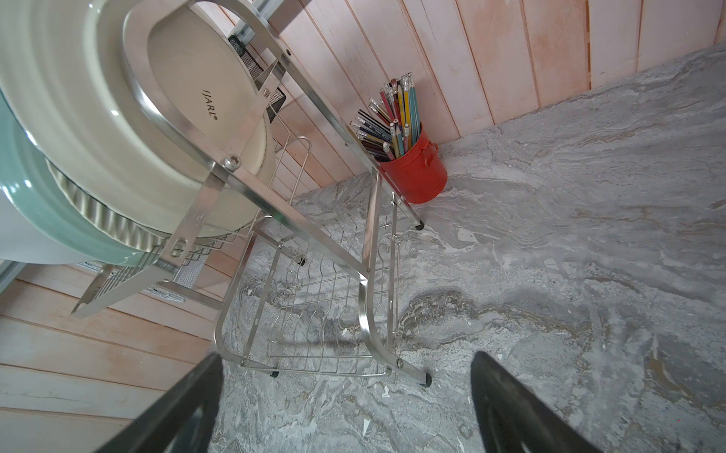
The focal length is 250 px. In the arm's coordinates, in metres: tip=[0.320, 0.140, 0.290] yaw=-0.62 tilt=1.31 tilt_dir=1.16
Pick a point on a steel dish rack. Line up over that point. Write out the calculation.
Steel dish rack: at (318, 310)
Spot straight below the gripper: (513, 437)
Gap right in the picture ≈ -0.275 m
Gap up in the picture ≈ 0.208 m
Picture right, in the arm's axes = (cos(yaw), sin(yaw)) = (cos(-0.62), sin(-0.62)) = (0.814, -0.581)
Picture up, in the arm's axes = (-sin(yaw), cos(yaw)) = (0.581, 0.814)
Move = gap right × picture right + gap up × picture up = -0.275 × (0.814, -0.581) + 0.208 × (0.581, 0.814) = (-0.103, 0.329) m
Goal = tip + move = (0.320, 0.140) + (-0.103, 0.329) = (0.217, 0.469) m
Distance to move = √((-0.103)² + 0.329²) = 0.345 m
Already lined up (within 0.02 m)? 0.345 ≥ 0.02, so no
